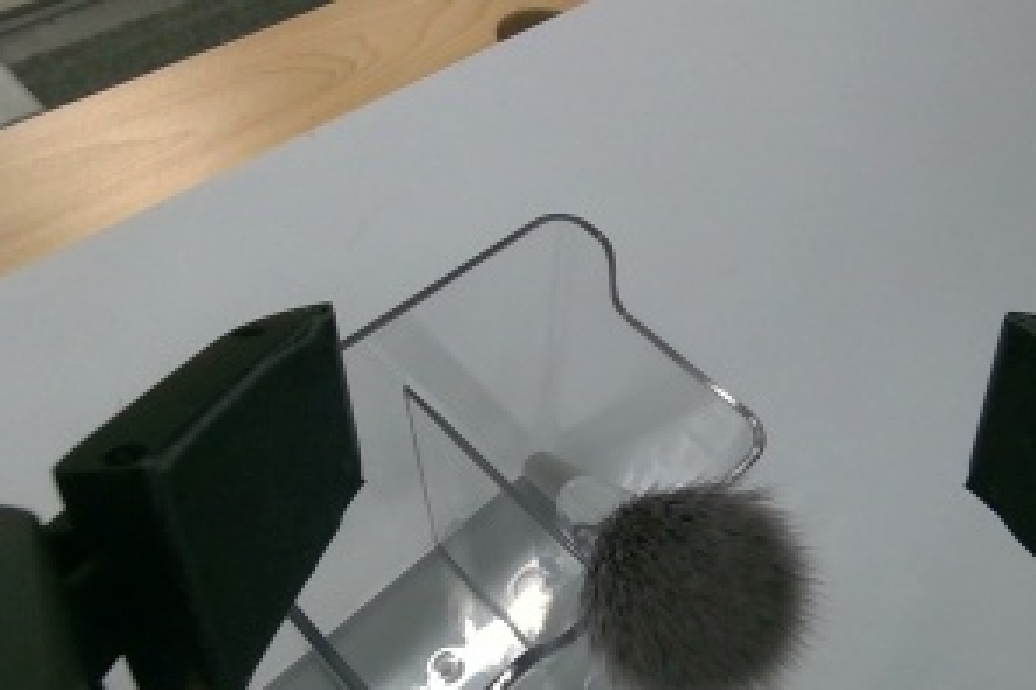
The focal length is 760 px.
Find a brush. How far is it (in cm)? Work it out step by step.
Position in the image: (698, 593)
Opposite edges: (583, 601), (789, 523)
Apparent size = √((789 − 583)² + (601 − 523)²) = 220 px
True size ≈ 2.5 cm
Distance from the camera = focal length × true size / apparent size = 760 × 2.5 / 220 = 8.6 cm
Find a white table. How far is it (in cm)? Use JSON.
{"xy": [967, 211], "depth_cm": 32.2}
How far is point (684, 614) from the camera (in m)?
0.083
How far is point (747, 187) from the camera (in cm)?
31.3
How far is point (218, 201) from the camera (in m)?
0.275
